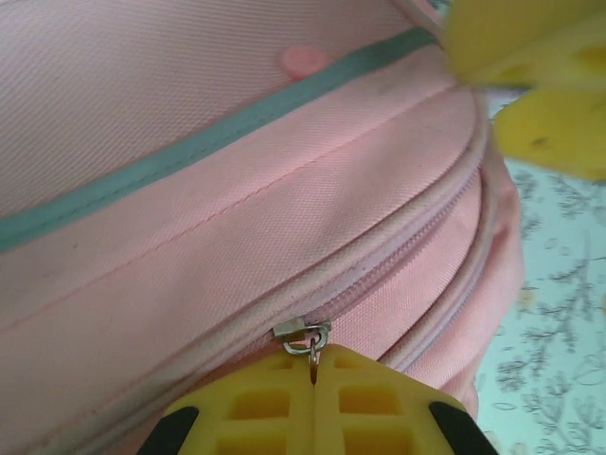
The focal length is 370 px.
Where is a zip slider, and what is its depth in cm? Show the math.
Pixel: (294, 331)
Edge pixels: (275, 338), (318, 351)
Apparent span = √((318 - 275)² + (351 - 338)²) = 45 px
Real span ≈ 1.1 cm
Depth = focal length × real span / apparent span = 370 × 1.1 / 45 = 9.0 cm
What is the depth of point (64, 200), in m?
0.087
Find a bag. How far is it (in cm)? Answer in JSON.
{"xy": [230, 170], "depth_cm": 9.3}
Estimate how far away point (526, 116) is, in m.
0.115
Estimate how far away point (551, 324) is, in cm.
23.0
